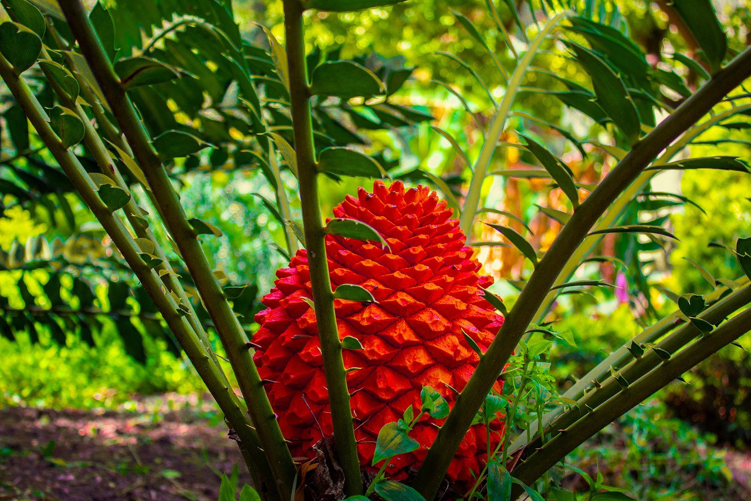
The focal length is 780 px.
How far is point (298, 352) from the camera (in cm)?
97.6
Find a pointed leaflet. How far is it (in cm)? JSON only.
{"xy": [610, 91], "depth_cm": 81.6}
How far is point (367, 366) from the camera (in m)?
0.940
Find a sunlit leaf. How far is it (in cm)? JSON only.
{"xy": [345, 80], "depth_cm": 75.7}
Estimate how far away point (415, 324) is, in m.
0.946
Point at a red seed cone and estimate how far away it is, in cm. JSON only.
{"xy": [384, 328], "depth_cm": 95.1}
